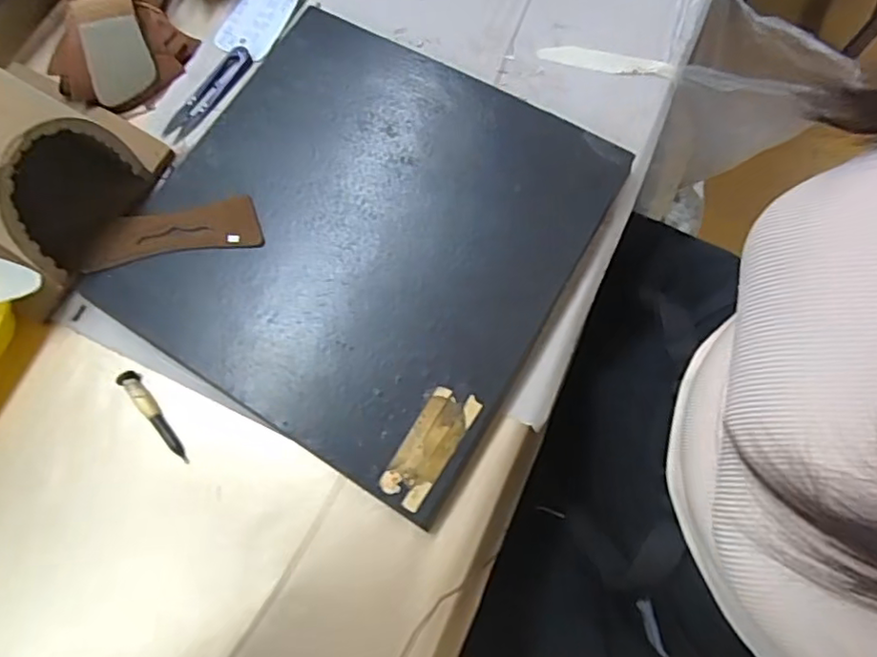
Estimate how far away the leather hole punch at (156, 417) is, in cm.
43.5
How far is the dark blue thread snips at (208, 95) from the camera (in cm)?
52.0
